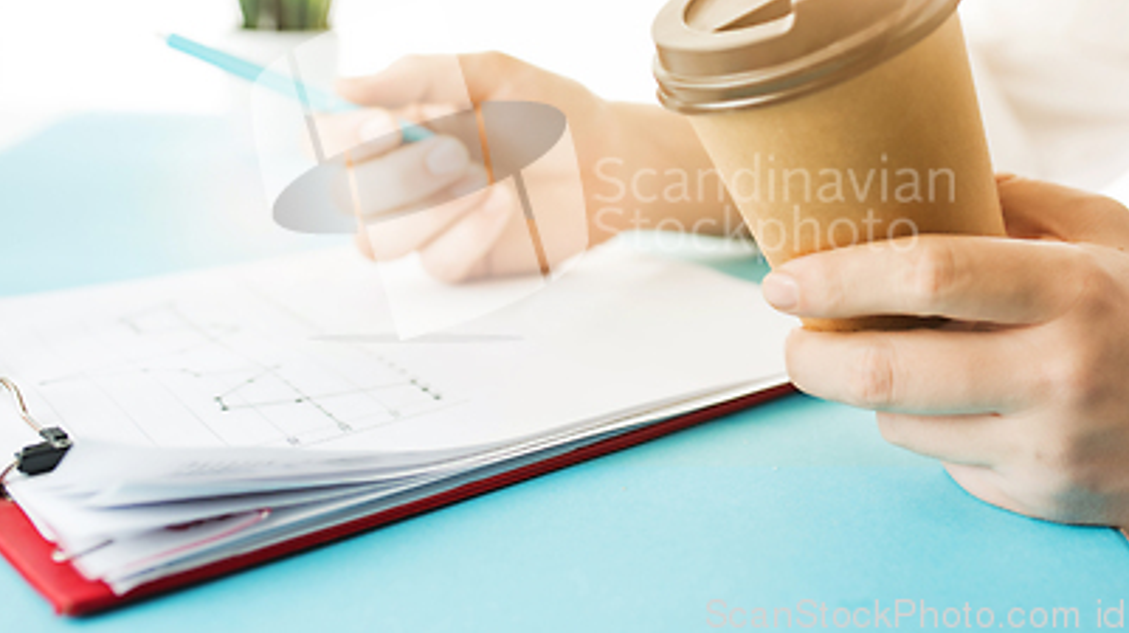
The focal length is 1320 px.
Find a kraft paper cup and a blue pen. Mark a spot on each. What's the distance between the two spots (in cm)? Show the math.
Kraft paper cup: at (834, 91), depth ~ 29.9 cm
Blue pen: at (280, 82), depth ~ 47.5 cm
Offset in the image plane ~ 16.8 cm
Depth offset = 47.5 - 29.9 = 17.6 cm
Distance = sqrt(offset in the image plane**2 + depth offset**2) = sqrt(16.8**2 + 17.6**2) = 24.3 cm
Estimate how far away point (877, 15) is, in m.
0.296
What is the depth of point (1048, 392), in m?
0.318
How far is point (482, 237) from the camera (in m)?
0.485
